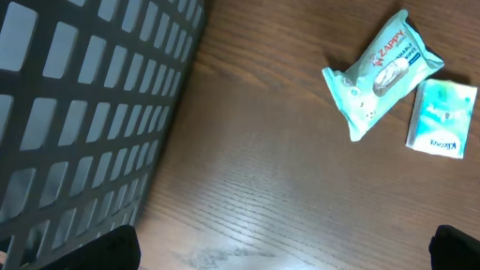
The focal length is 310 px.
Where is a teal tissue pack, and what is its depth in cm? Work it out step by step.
Position in the image: (444, 101)
Edges: (433, 154), (449, 82)
Apparent size = sqrt((449 - 433)^2 + (154 - 82)^2) = 74 px
True size: about 7.5 cm
Distance from the camera = focal length * true size / apparent size = 310 * 7.5 / 74 = 31.4 cm
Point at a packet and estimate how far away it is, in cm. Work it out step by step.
Position in the image: (397, 63)
Edges: (337, 107), (423, 42)
Apparent size = sqrt((423 - 337)^2 + (107 - 42)^2) = 108 px
True size: about 10.5 cm
Distance from the camera = focal length * true size / apparent size = 310 * 10.5 / 108 = 30.1 cm
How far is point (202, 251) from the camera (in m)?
0.359
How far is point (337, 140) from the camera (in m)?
0.342
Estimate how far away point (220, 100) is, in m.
0.351
